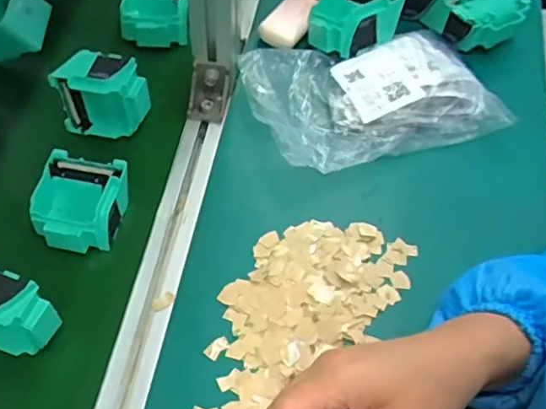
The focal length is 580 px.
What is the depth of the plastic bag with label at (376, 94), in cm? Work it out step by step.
Opposite edges: (256, 119), (492, 92)
Physical size ~ 22.3 cm
Apparent size = sqrt((492 - 256)**2 + (119 - 92)**2) = 238 px
Distance from the camera = focal length * physical size / apparent size = 580 * 22.3 / 238 = 54.3 cm
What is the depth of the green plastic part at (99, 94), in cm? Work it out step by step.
Opposite edges: (49, 83), (147, 83)
Physical size ~ 9.3 cm
Apparent size = 147 - 49 = 98 px
Distance from the camera = focal length * physical size / apparent size = 580 * 9.3 / 98 = 55.0 cm
